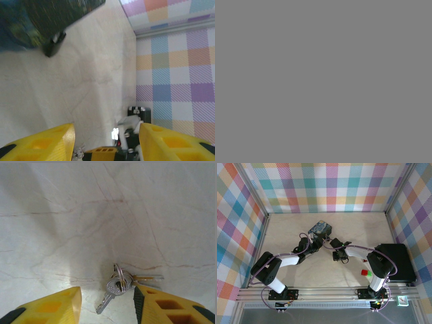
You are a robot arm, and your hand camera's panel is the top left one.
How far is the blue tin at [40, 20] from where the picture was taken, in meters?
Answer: It's roughly 0.093 meters from the lens.
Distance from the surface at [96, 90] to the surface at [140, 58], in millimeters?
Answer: Around 524 millimeters, point to point.
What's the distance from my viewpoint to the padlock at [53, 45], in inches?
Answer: Maybe 6.5 inches.
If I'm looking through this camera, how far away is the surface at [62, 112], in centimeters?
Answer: Roughly 20.9 centimeters from the viewpoint.
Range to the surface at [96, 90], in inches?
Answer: About 12.2 inches from the camera.
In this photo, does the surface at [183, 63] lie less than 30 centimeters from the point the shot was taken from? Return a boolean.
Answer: false
